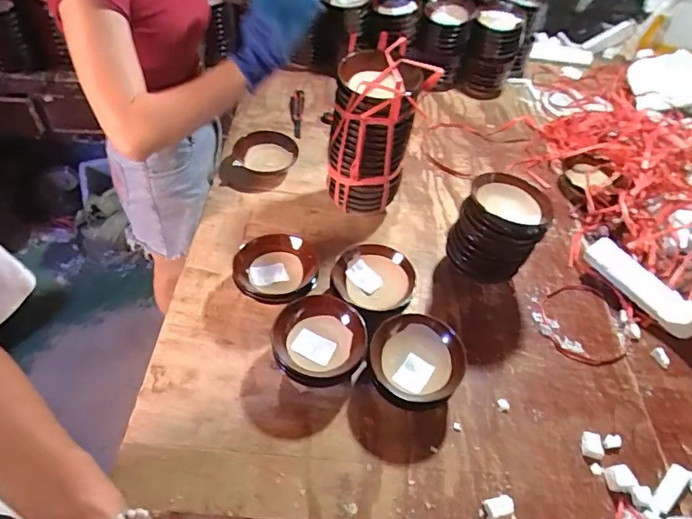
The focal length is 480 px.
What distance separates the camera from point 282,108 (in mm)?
1367

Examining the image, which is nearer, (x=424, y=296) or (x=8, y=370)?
(x=8, y=370)

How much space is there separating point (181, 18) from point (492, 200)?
66.6 cm

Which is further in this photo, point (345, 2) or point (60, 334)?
point (60, 334)

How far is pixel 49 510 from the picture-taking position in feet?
1.217

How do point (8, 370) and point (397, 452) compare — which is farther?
point (397, 452)

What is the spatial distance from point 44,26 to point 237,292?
3.094 ft

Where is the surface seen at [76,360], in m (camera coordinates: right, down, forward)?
(-0.899, 0.337, 1.588)

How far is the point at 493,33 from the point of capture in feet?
4.491

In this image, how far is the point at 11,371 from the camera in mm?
428

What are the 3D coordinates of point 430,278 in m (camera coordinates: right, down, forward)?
(0.185, 0.042, 1.035)

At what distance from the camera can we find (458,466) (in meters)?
0.791

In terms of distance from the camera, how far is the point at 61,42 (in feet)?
4.151

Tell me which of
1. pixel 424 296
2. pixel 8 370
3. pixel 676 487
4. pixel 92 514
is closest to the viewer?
pixel 92 514

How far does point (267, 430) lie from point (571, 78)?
1611 millimetres

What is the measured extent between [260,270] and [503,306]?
512 millimetres

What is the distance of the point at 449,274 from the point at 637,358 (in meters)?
0.405

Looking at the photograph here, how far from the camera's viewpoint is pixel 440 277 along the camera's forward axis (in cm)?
102.5

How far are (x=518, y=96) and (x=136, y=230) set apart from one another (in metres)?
1.333

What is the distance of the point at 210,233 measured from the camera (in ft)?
3.501

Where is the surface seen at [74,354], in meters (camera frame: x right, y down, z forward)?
(-0.907, 0.319, 1.592)

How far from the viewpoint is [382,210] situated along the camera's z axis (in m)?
1.105

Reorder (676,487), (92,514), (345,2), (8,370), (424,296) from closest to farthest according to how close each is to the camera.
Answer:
1. (92,514)
2. (8,370)
3. (676,487)
4. (424,296)
5. (345,2)
